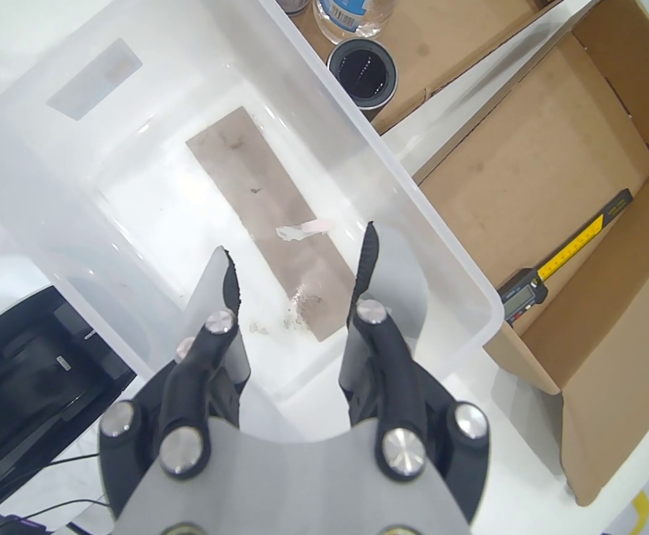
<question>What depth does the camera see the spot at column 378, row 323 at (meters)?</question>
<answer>around 0.085 meters</answer>
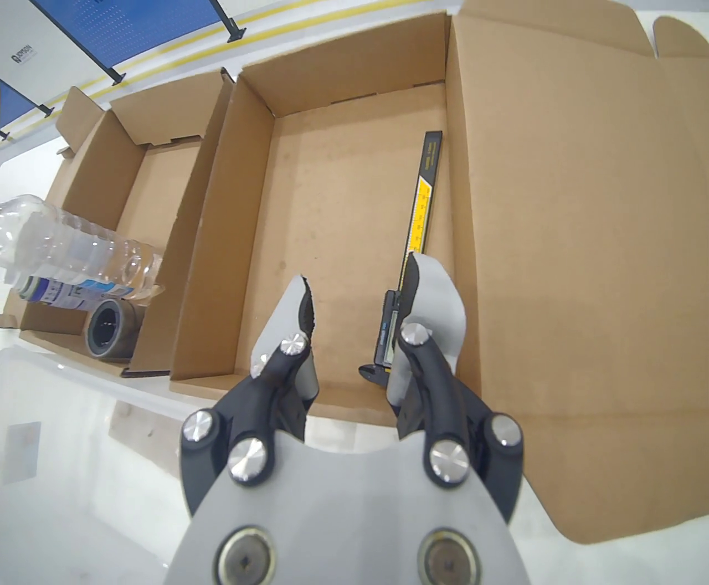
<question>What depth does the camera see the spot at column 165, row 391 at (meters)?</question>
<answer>around 0.162 meters</answer>
